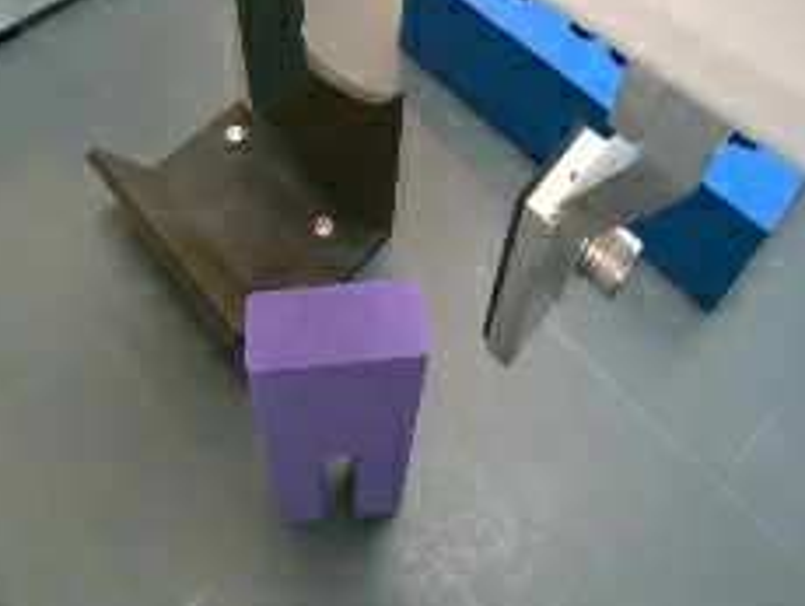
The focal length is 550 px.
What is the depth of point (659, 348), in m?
0.274
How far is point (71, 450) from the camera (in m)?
0.245
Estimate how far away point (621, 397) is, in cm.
26.1
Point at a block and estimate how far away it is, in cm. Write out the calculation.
Pixel: (334, 369)
Opposite edges: (257, 409), (418, 394)
Apparent size = √((418 − 257)² + (409 − 394)²) = 162 px
Real size ≈ 4.9 cm
Distance from the camera = focal length × real size ÷ apparent size = 550 × 4.9 ÷ 162 = 16.6 cm
